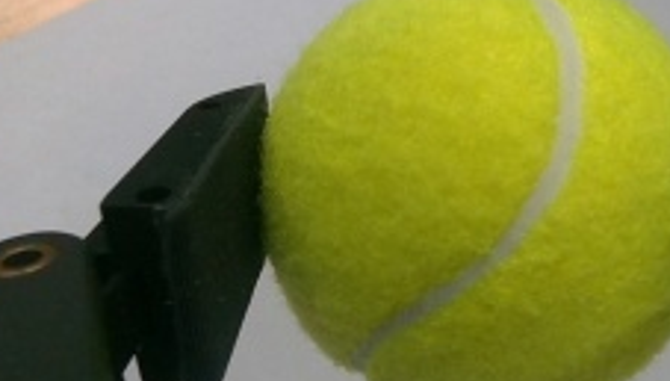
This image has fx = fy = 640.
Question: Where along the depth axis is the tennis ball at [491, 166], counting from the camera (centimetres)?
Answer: 7.8

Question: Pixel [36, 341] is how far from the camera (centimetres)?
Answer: 6.8

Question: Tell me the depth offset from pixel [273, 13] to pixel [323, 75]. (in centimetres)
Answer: -26.3

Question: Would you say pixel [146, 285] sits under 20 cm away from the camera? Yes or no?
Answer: yes

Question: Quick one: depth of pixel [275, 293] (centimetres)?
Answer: 25.4

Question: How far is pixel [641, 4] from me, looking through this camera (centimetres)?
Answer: 34.6

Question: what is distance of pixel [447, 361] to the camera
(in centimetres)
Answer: 8.5

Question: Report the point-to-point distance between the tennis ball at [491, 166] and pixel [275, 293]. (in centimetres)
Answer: 18.6

